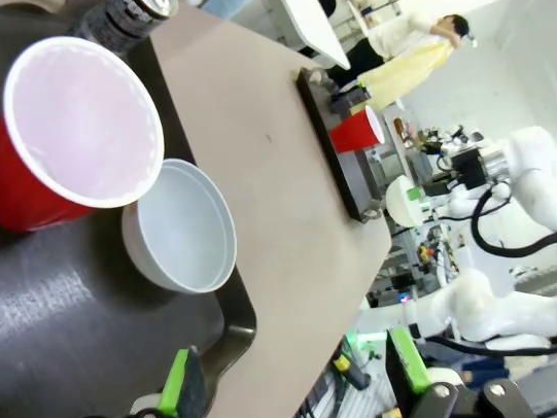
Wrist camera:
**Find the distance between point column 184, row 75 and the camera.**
444 mm

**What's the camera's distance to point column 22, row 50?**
237 mm

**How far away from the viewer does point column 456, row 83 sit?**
3591 mm

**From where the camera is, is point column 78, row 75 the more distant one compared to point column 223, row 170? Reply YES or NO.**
NO

